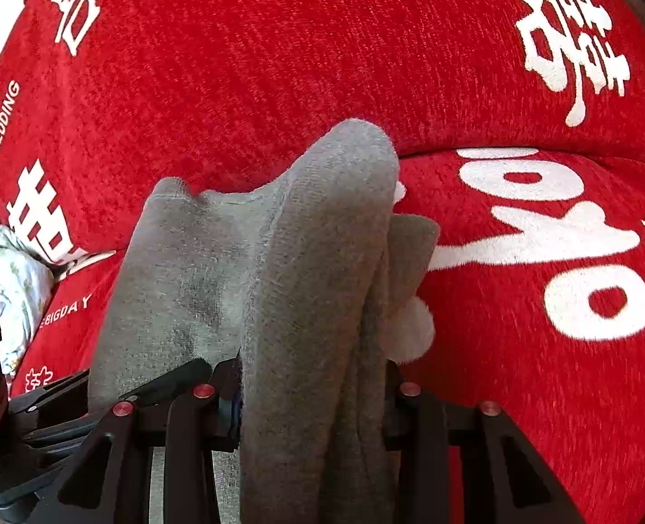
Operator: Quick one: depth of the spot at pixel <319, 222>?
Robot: 8.7 centimeters.
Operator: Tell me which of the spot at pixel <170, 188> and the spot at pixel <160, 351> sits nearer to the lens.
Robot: The spot at pixel <160, 351>.
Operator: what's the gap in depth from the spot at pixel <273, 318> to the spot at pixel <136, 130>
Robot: 13.7 centimeters.
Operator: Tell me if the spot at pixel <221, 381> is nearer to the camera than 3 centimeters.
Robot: Nope.
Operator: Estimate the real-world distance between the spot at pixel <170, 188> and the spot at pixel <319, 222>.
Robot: 15.3 centimeters.
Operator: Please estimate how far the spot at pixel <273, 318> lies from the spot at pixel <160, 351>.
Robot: 9.7 centimeters.
